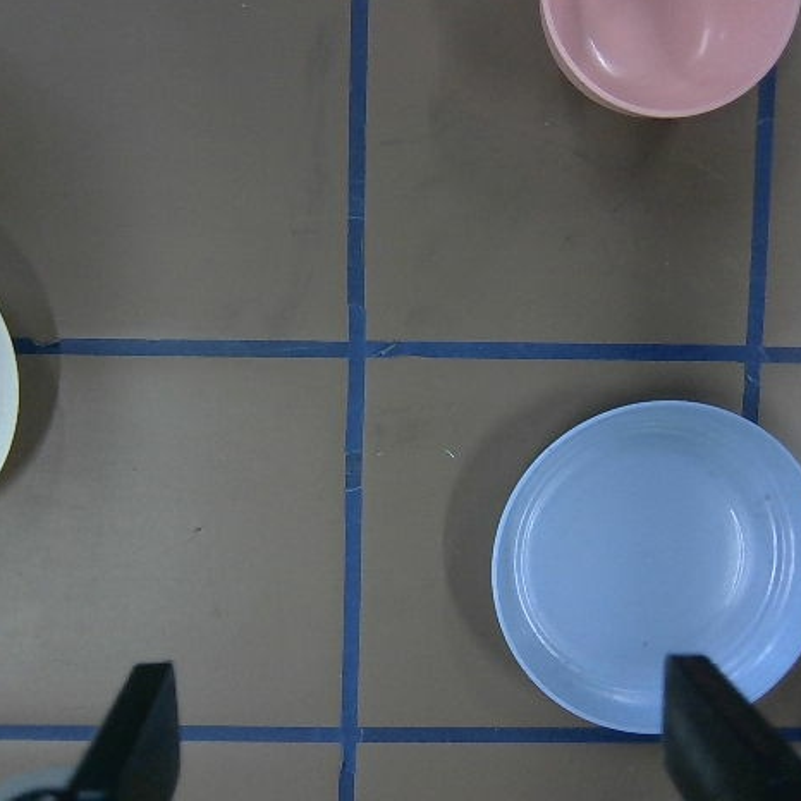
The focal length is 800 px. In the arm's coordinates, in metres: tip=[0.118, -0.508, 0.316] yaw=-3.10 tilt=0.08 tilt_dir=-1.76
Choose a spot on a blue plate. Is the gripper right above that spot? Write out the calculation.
Blue plate: at (662, 566)
Where the gripper would land: (368, 469)
Offset right in the picture ≈ 0.178 m
Offset up in the picture ≈ -0.065 m
Picture right, in the arm's axes = (cos(yaw), sin(yaw)) = (cos(-3.10), sin(-3.10)) = (-0.999, -0.042)
Picture up, in the arm's axes = (-sin(yaw), cos(yaw)) = (0.042, -0.999)
Move = offset right · picture right + offset up · picture up = 0.178 · (-0.999, -0.042) + (-0.065) · (0.042, -0.999) = (-0.181, 0.057) m
New position = tip + move = (0.118, -0.508) + (-0.181, 0.057) = (-0.063, -0.451) m
Length of the move = √((-0.181)² + 0.057²) = 0.190 m
Lined up (within 0.02 m)? 0.190 ≥ 0.02, so no
